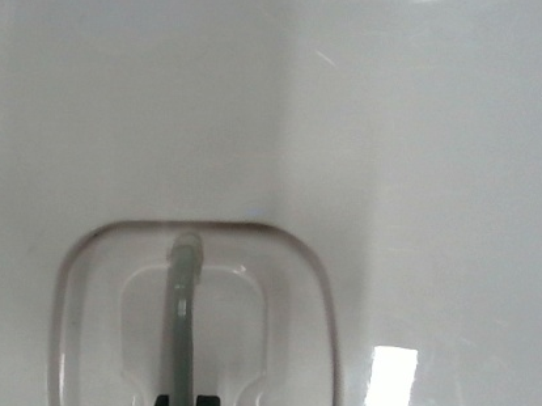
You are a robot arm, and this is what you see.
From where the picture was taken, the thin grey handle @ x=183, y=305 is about 16.2 centimetres away.
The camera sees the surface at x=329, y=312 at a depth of 17.4 centimetres.
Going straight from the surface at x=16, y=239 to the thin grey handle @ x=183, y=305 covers 6.8 centimetres.
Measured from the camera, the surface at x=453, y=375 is 17.5 centimetres away.
